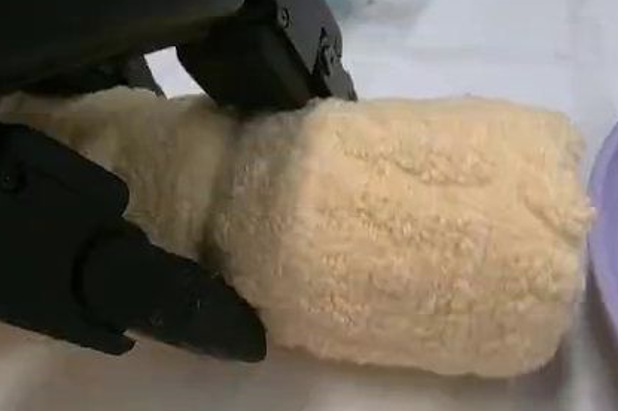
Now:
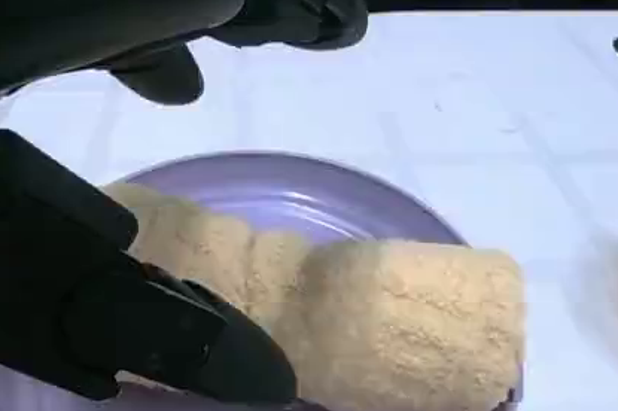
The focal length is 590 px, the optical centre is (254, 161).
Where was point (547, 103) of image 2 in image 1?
out of view
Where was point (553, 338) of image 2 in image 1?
out of view
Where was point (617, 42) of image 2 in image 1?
out of view
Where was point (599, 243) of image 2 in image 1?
out of view
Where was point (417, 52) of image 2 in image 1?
out of view
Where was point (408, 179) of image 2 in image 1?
out of view
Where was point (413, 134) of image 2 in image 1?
out of view
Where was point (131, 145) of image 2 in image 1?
out of view
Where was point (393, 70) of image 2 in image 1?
out of view
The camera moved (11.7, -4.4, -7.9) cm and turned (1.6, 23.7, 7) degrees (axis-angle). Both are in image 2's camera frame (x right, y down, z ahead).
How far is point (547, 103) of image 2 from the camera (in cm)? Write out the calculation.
Same point in image 1: out of view, so can't triangulate
Depth ≈ 39.1 cm
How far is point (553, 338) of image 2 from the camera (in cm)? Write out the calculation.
Same point in image 1: out of view, so can't triangulate
Depth ≈ 24.4 cm
